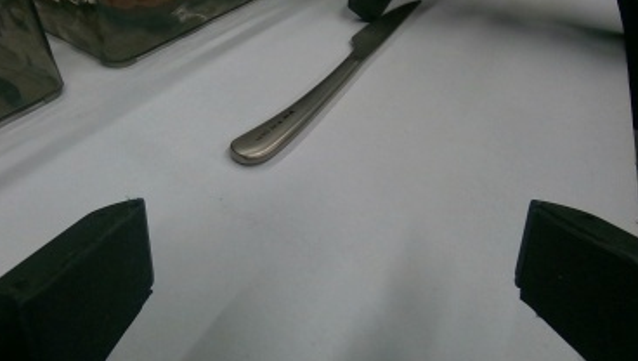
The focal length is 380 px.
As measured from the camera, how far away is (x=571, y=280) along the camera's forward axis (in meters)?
0.074

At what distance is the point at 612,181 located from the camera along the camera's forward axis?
20.6 centimetres

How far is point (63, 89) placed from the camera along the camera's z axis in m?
0.180

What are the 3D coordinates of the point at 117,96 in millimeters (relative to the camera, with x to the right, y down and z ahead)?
(-101, -42, 184)

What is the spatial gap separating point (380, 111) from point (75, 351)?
183 millimetres

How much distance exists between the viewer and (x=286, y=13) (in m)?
0.273

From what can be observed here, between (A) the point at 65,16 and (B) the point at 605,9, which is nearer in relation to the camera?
(A) the point at 65,16

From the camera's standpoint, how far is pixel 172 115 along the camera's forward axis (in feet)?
0.595

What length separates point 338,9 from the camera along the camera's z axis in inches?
11.48

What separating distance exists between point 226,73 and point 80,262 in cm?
17.0

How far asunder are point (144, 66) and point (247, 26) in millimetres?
79

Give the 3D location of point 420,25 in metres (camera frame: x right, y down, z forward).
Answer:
(0.078, -0.120, 0.298)

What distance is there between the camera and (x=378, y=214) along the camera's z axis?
162 millimetres

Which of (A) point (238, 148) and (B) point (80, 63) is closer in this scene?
(A) point (238, 148)

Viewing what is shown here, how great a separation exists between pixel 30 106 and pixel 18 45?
0.029m

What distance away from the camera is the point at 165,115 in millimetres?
180

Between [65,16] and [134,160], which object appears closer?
[134,160]
